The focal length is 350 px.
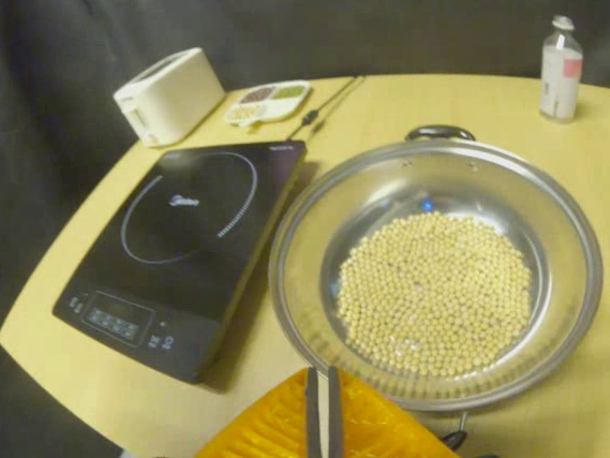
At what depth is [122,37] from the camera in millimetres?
629

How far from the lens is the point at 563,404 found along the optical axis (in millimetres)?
182

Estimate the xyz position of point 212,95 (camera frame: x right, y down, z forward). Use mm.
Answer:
(-204, -329, 683)

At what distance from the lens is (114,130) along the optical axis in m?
0.772

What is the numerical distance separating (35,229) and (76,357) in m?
0.644

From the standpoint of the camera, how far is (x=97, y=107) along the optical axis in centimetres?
72.2

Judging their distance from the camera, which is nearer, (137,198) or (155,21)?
(137,198)

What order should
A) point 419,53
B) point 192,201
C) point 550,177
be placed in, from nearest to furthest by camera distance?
point 550,177 < point 192,201 < point 419,53

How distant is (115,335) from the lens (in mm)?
277

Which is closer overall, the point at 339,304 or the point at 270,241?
the point at 339,304

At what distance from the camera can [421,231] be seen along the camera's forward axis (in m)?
0.340

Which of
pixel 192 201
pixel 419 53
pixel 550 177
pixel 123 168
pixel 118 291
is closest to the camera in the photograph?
pixel 550 177

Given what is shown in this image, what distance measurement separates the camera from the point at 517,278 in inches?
10.73

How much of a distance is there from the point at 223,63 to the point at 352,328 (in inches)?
26.88

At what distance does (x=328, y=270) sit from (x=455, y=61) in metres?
0.543

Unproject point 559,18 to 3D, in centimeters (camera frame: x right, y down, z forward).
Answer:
(34.8, -33.9, 29.0)

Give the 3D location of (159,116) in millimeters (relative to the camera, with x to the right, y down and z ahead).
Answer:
(-273, -237, 568)

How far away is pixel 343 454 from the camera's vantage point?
0.259ft

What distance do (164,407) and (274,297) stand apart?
0.178 meters

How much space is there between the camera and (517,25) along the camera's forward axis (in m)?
0.423

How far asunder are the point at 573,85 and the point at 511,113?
124 mm

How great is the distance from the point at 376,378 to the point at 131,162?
2.129 ft

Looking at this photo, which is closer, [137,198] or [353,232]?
[353,232]
